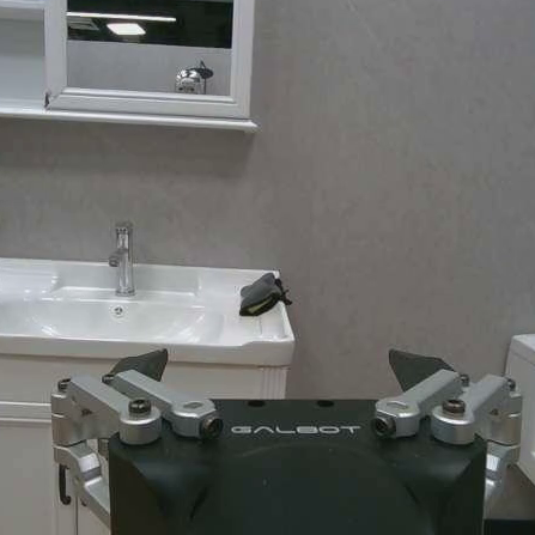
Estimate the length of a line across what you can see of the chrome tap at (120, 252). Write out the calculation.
Real span ≈ 19.0 cm
Edges: (120, 222), (122, 296)
Apparent span = √((122 - 120)² + (296 - 222)²) = 74 px
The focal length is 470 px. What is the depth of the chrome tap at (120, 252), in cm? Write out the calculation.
Depth = focal length · real span / apparent span = 470 · 19.0 / 74 = 120.7 cm
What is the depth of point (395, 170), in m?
1.21
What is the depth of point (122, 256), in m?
1.16
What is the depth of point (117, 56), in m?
1.09
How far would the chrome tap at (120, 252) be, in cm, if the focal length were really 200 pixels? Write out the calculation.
Depth = focal length · real span / apparent span = 200 · 19.0 / 74 = 51.4 cm
